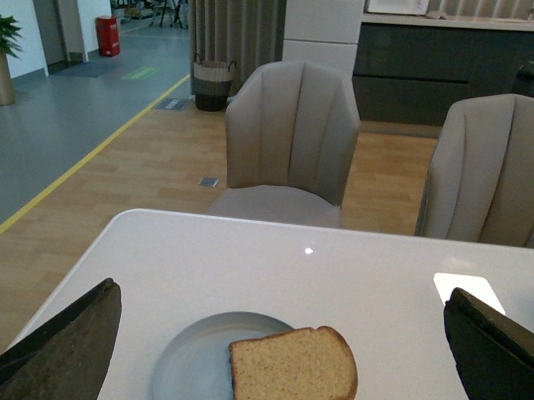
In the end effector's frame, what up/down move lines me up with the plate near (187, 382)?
down 342 millimeters

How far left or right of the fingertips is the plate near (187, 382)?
left 77 millimeters

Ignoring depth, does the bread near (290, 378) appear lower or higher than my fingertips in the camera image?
lower

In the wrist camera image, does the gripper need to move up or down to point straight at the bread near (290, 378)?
down

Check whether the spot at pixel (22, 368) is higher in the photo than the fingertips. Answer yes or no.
no

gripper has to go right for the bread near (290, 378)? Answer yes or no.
yes

